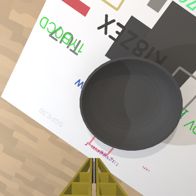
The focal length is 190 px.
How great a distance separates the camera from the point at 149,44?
0.25 metres

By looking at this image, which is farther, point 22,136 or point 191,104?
point 22,136

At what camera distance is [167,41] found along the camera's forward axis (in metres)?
0.24

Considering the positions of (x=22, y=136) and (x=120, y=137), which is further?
(x=22, y=136)

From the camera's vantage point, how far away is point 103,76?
25.7cm

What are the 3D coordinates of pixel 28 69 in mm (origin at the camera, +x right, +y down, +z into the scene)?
(-104, -42, 285)

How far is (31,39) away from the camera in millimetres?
270

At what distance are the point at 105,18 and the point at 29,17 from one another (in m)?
0.10

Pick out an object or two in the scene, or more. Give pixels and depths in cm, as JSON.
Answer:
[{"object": "bowl", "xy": [131, 103], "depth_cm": 27.2}]

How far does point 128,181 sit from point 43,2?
29.5 centimetres

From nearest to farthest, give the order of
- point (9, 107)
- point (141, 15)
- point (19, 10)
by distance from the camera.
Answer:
point (141, 15) → point (19, 10) → point (9, 107)

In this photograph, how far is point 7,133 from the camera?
0.33 meters

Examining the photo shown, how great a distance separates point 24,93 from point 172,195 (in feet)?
0.93

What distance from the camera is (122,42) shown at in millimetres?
252

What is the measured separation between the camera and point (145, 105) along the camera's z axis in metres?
0.27

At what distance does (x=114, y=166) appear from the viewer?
1.032ft

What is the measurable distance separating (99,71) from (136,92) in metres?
0.06

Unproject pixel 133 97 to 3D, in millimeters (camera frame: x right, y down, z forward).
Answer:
(48, -1, 269)
